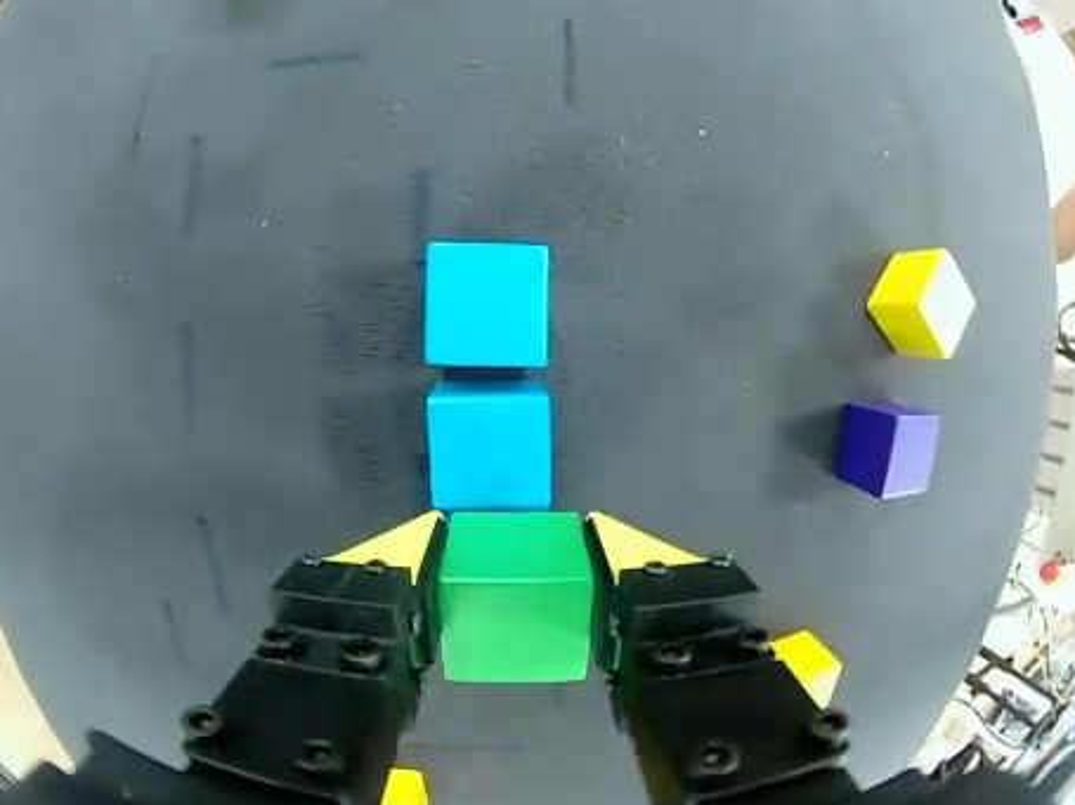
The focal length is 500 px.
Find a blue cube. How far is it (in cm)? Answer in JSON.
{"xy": [487, 428], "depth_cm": 12.1}
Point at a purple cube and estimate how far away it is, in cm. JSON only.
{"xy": [887, 440], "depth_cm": 13.4}
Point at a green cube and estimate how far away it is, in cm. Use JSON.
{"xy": [516, 570], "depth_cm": 9.1}
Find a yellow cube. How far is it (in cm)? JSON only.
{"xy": [920, 303], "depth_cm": 12.9}
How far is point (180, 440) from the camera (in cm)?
14.4
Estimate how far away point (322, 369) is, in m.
0.147
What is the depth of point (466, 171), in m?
0.147
